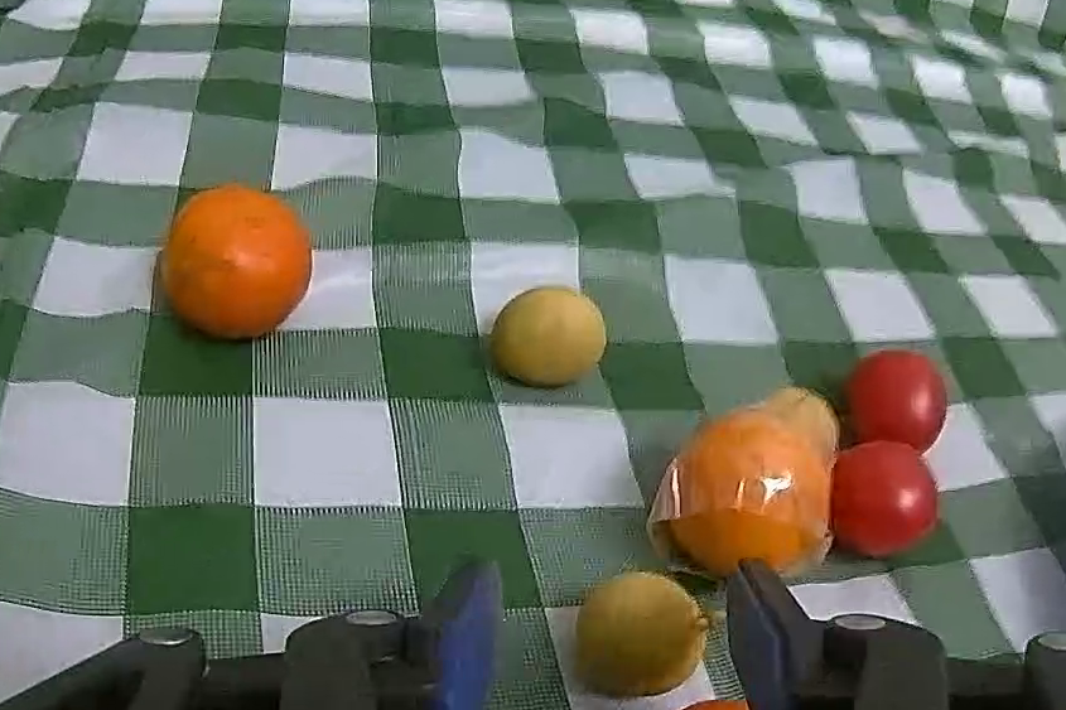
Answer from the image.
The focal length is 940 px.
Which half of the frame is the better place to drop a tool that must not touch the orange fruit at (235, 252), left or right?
right

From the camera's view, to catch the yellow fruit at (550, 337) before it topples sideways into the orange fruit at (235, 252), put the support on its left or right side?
left

